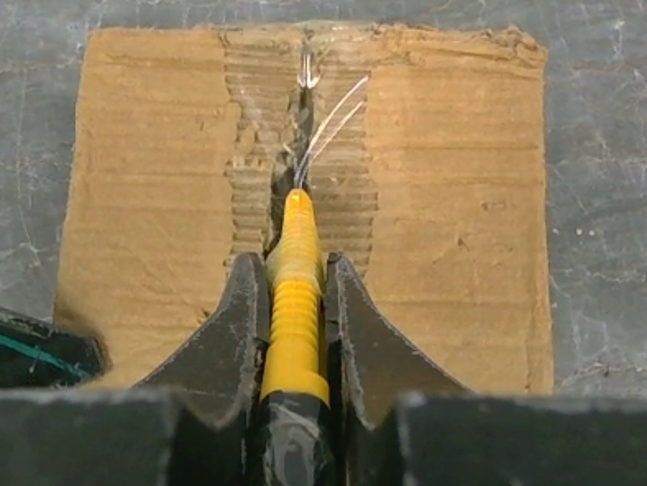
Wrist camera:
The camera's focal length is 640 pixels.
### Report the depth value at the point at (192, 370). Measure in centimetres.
8.7

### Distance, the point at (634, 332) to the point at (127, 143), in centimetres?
30.0

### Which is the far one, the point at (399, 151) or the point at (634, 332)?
point at (634, 332)

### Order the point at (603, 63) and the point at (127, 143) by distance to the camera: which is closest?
point at (127, 143)

